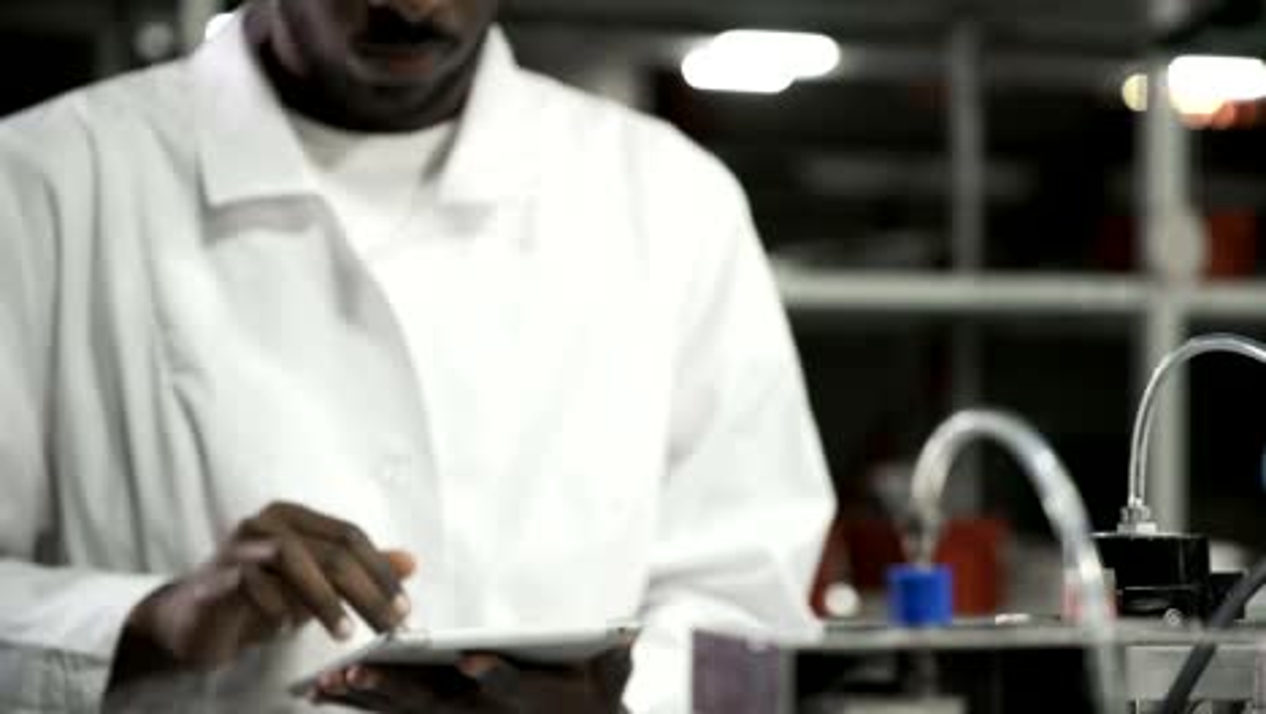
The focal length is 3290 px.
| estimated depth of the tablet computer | 2.0 m |
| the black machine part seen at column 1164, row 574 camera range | 2.1 m |
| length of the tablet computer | 0.2 m |
